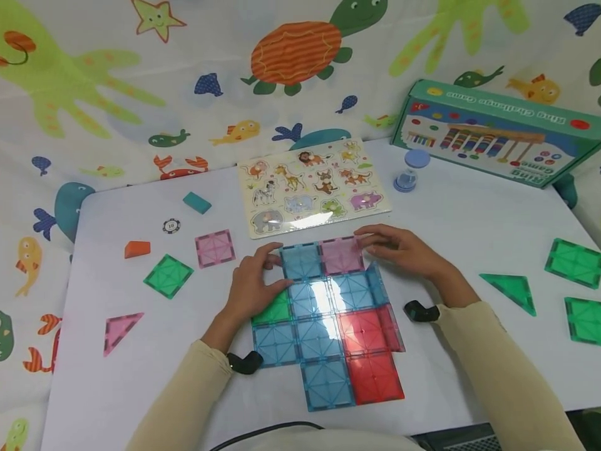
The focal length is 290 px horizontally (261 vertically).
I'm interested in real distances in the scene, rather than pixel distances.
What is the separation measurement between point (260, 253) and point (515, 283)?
0.437 m

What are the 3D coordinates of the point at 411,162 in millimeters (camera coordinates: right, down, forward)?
(201, -128, 551)

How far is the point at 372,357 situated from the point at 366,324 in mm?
57

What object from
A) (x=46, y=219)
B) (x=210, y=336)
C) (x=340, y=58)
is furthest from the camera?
(x=46, y=219)

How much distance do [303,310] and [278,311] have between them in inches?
1.73

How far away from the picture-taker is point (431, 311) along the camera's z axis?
0.486 metres

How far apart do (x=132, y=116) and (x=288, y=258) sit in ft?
1.302

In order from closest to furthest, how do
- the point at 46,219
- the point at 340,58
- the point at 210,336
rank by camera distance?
the point at 210,336 → the point at 340,58 → the point at 46,219

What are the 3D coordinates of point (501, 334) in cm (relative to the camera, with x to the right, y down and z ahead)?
(26.4, 16.0, 40.6)

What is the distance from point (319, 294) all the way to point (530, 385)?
0.302m

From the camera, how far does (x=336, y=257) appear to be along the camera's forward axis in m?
0.556

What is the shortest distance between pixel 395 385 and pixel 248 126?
22.26 inches

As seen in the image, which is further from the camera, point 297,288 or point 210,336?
point 297,288

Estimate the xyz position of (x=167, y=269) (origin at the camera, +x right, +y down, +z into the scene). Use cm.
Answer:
(-27.1, 9.9, 57.8)

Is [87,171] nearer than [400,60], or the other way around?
[400,60]

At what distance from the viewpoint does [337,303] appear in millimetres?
530

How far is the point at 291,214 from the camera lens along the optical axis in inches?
24.17

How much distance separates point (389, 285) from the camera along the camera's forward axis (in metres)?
0.550

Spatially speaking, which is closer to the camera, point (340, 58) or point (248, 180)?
point (340, 58)

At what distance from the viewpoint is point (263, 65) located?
1.526 feet

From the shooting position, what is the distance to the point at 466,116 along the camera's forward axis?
54.4 cm

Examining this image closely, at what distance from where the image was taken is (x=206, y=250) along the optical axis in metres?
0.592

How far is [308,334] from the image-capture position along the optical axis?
508mm
